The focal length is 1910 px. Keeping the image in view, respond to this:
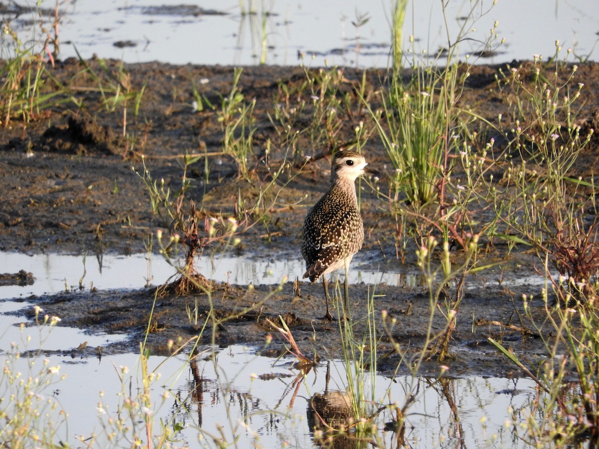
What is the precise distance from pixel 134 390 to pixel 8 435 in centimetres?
272

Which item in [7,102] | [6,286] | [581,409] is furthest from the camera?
[7,102]

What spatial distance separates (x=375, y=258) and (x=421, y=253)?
29.4ft

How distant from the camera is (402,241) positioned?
17.4 metres

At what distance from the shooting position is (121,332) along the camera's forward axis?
1385 cm

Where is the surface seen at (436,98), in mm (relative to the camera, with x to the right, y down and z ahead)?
(1658, -1531, 23250)

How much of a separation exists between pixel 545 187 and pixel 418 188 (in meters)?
4.38

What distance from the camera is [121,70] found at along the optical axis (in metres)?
24.7

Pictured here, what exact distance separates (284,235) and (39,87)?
281 inches

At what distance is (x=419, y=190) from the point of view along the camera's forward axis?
60.4 ft

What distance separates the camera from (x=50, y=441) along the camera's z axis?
842cm

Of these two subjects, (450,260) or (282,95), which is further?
(282,95)

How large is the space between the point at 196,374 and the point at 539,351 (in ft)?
7.34

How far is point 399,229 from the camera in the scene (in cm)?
1672

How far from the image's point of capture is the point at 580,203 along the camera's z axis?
15.0 metres

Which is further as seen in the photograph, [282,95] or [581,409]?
[282,95]

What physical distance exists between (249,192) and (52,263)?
3.32 metres

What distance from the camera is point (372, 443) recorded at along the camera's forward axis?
934 cm

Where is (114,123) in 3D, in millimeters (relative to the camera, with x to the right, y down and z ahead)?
(-2378, -1290, 24547)

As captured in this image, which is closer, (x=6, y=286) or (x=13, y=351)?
(x=13, y=351)

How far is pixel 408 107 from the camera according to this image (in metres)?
14.1

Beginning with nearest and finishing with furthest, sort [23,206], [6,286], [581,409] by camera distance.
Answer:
[581,409] < [6,286] < [23,206]

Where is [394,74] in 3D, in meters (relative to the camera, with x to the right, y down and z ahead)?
(0.98, -1.55, 19.66)
